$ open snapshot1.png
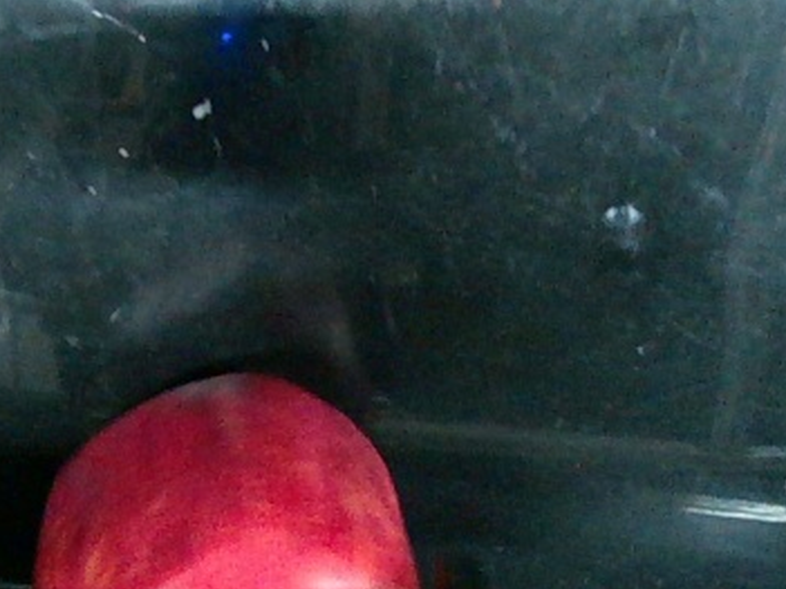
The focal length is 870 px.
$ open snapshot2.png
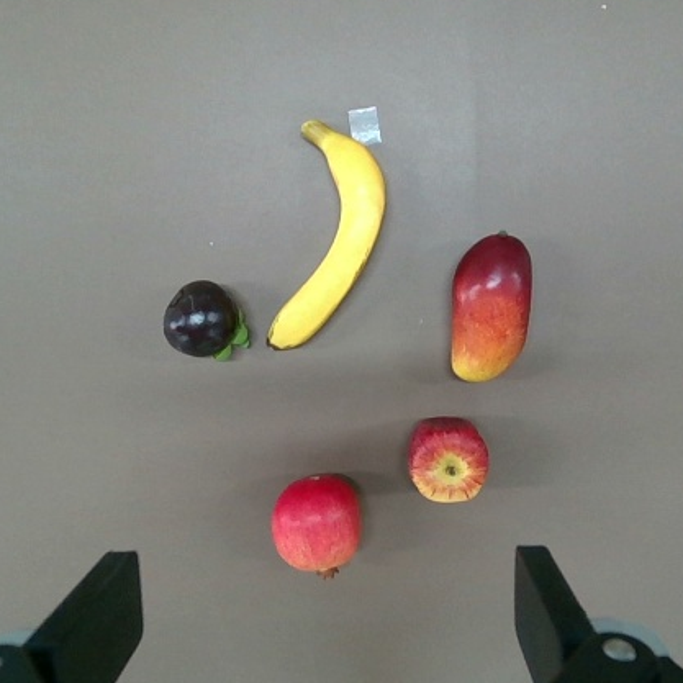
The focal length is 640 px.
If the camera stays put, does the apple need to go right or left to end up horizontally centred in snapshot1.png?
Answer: right
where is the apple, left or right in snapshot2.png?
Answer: right
